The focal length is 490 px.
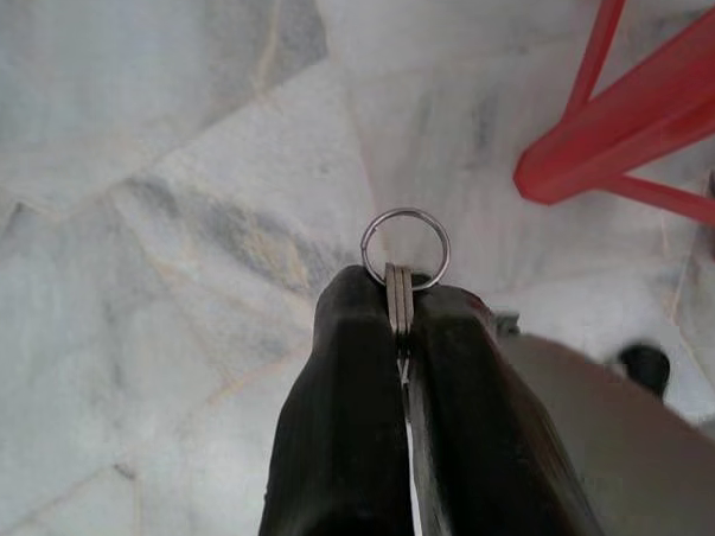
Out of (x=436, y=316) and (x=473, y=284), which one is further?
(x=473, y=284)

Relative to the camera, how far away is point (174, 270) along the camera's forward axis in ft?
2.162

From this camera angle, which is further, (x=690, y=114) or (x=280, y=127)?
(x=280, y=127)

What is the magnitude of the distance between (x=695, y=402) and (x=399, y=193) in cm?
47.8

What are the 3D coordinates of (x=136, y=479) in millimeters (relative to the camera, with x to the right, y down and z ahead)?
(-305, 293, 661)

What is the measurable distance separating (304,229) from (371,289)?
0.569m

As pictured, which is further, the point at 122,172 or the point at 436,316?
the point at 122,172

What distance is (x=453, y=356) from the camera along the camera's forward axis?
66mm

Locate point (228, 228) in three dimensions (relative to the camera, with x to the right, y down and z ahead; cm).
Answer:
(-17.6, -5.5, 65.3)

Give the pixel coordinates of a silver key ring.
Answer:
[404, 249]

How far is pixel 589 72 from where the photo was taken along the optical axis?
1.672ft

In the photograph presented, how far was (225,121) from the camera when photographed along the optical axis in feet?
2.151

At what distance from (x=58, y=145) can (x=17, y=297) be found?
223mm

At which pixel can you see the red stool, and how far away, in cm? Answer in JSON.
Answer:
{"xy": [642, 127], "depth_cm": 38.4}

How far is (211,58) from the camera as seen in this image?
2.158 feet

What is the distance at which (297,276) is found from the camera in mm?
646

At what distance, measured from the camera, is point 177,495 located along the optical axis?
2.153 ft

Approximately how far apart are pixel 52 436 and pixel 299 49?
64.0 cm

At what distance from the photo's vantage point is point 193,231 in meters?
0.657
